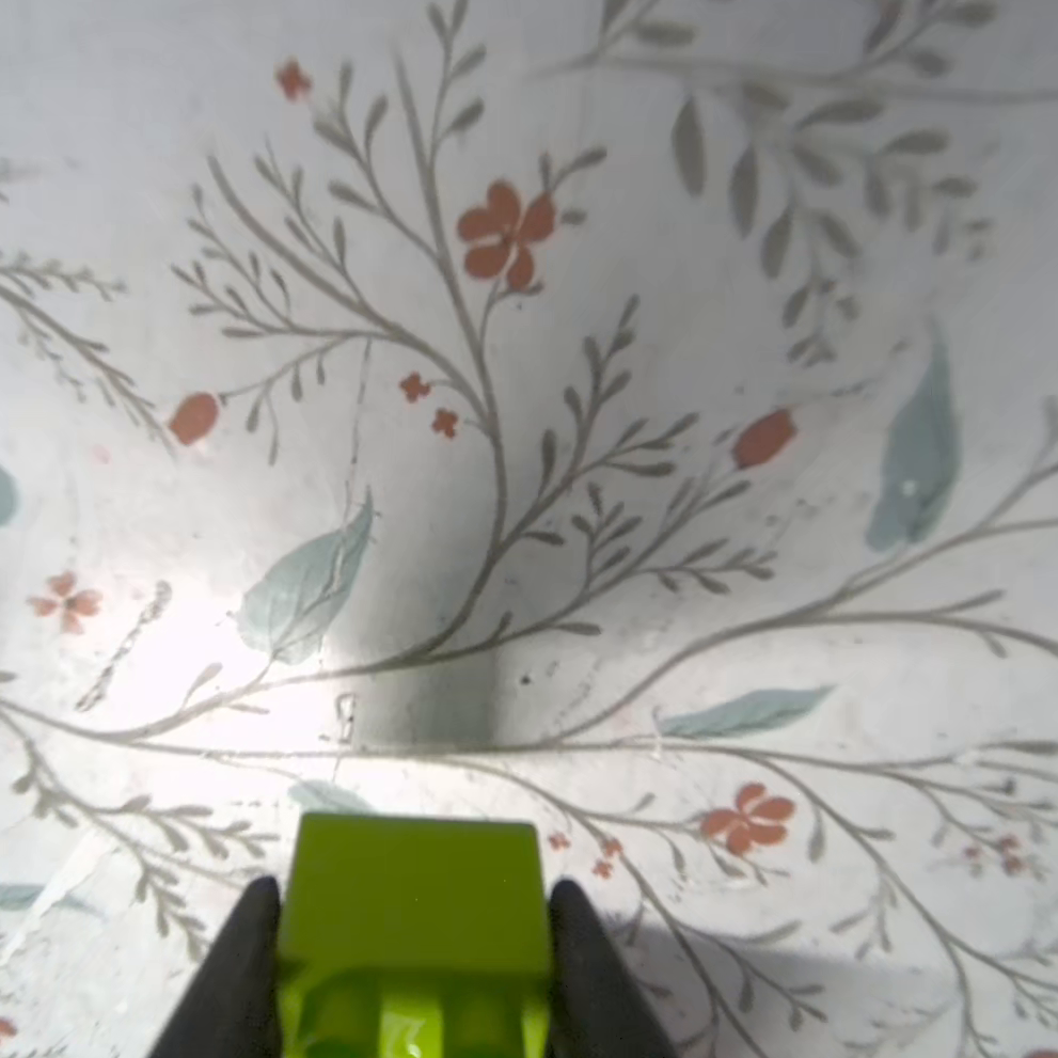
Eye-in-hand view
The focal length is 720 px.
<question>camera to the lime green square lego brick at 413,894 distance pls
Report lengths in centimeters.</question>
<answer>approximately 8.8 cm</answer>
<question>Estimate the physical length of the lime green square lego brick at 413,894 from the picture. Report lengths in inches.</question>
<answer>approximately 1.2 in</answer>
